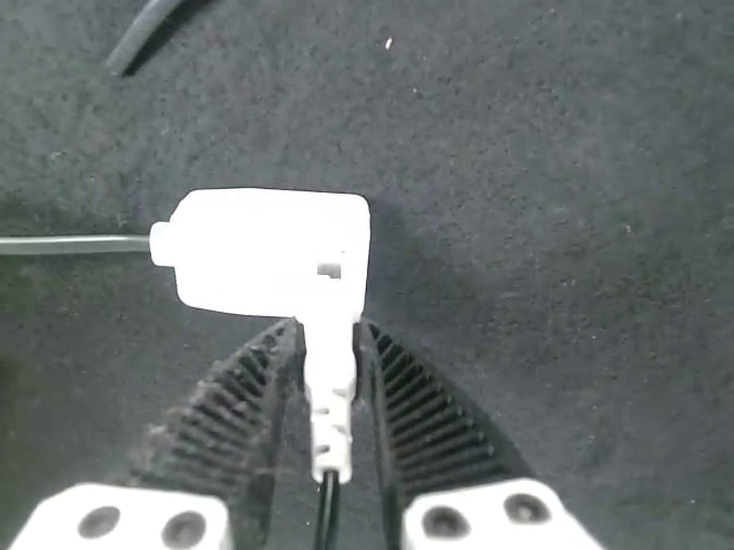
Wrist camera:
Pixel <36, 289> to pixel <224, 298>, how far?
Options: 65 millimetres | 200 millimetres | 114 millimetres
65 millimetres
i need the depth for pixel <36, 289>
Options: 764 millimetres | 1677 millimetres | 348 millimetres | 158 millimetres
158 millimetres
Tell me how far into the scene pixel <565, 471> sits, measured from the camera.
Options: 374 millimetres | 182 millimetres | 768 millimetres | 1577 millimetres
182 millimetres
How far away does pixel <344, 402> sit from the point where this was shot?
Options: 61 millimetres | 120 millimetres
120 millimetres
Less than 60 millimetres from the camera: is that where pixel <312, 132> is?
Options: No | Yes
No
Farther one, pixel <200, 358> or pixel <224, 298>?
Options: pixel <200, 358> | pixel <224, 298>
pixel <200, 358>
